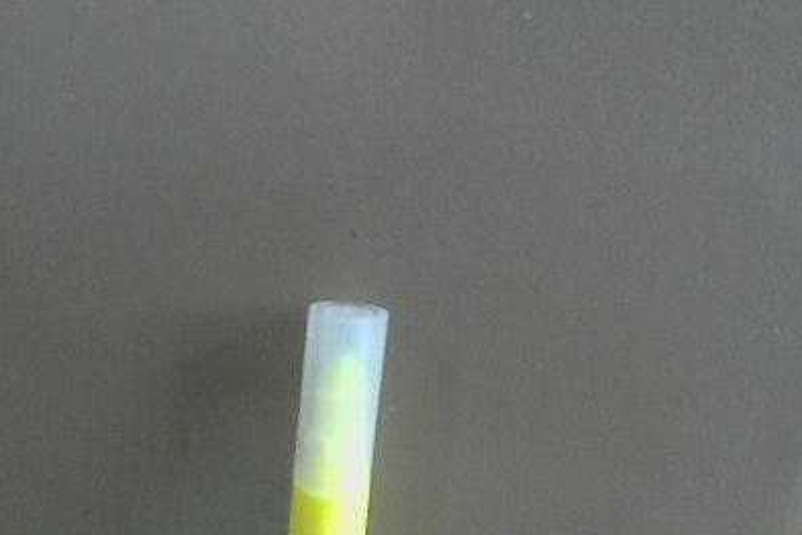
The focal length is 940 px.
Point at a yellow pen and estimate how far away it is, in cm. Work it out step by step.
Location: (343, 331)
Endpoints: (291, 508), (366, 515)
Span in the image = sqrt((366 - 291)^2 + (515 - 508)^2) = 75 px
True span: about 1.5 cm
Depth = focal length * true span / span in the image = 940 * 1.5 / 75 = 18.8 cm
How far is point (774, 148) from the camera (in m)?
0.192
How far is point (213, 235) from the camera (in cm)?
18.9
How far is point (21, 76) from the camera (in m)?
0.184
